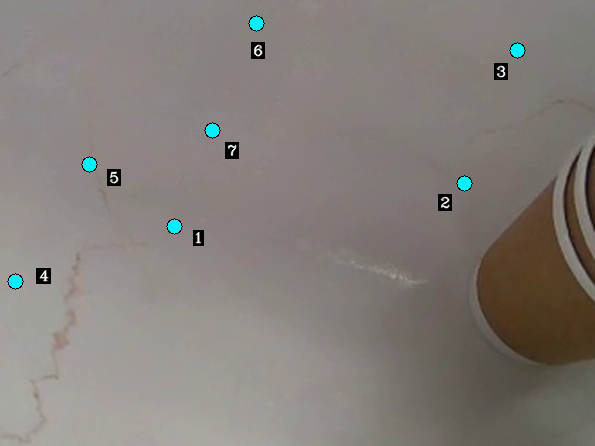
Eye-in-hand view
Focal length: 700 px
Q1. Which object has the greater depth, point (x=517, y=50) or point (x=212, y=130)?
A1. point (x=517, y=50)

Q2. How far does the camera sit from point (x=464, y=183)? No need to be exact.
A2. 37 centimetres

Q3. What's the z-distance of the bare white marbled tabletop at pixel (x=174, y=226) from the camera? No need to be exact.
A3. 32 centimetres

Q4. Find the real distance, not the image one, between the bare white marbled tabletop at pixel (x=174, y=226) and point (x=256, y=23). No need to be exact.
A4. 13 centimetres

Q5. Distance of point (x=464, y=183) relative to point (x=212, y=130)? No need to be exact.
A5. 13 centimetres

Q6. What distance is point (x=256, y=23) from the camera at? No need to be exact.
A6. 38 centimetres

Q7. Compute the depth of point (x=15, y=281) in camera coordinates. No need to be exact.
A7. 29 centimetres

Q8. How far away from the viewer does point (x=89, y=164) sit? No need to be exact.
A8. 32 centimetres

